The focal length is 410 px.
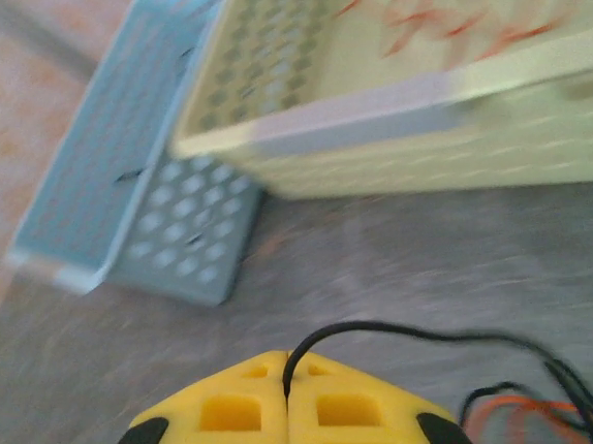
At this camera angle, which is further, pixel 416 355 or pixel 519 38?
pixel 519 38

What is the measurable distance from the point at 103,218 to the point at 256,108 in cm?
22.4

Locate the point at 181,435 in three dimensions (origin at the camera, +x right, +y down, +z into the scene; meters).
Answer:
(-0.017, 0.032, 0.060)

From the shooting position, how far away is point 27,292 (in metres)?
0.53

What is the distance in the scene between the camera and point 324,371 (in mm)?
81

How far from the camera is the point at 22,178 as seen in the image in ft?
2.09

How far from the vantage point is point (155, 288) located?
0.21 meters

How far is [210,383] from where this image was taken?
7.5 cm

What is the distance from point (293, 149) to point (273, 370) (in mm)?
91

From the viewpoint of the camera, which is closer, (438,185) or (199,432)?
(199,432)

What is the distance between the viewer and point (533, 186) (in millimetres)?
162

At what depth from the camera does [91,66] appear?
2.300 feet

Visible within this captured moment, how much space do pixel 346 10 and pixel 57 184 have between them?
0.28 meters

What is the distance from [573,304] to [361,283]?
0.09m

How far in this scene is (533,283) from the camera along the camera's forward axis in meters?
0.15

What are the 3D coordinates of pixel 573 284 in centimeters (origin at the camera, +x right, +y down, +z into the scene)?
(9.6, 2.2, 14.0)

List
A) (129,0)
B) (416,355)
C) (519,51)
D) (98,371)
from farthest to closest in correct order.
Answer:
(129,0)
(98,371)
(416,355)
(519,51)

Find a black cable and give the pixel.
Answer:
(418,333)
